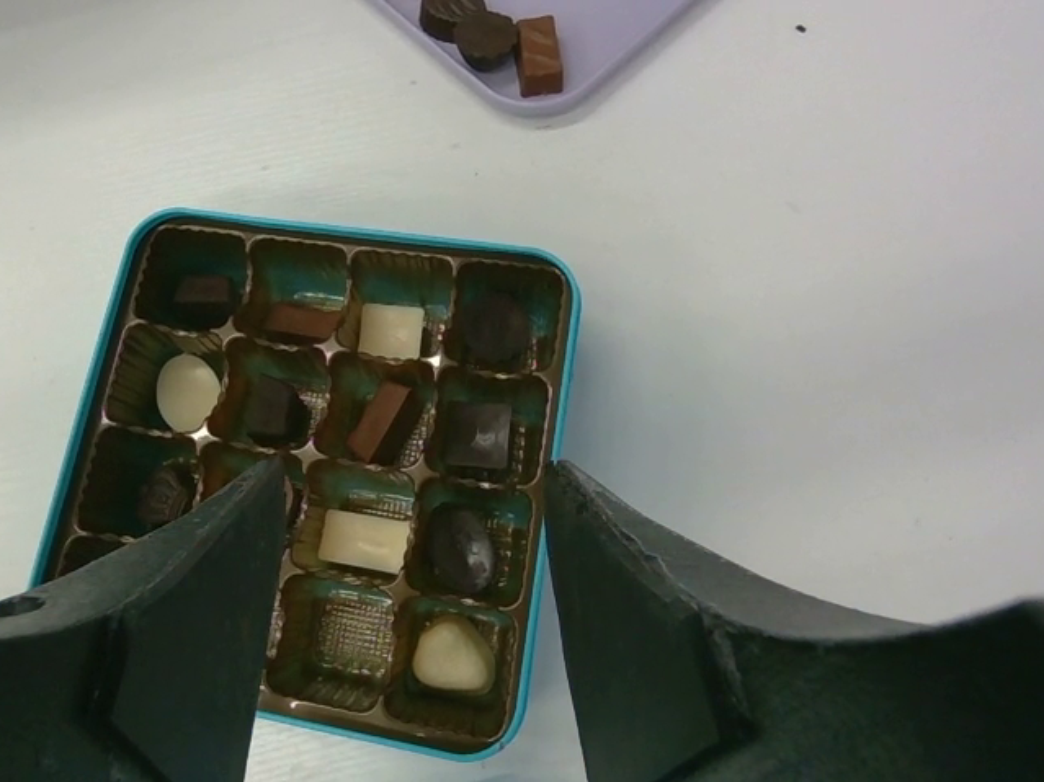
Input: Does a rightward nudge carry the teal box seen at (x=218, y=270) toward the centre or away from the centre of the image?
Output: toward the centre
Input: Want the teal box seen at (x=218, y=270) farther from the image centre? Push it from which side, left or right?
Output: right
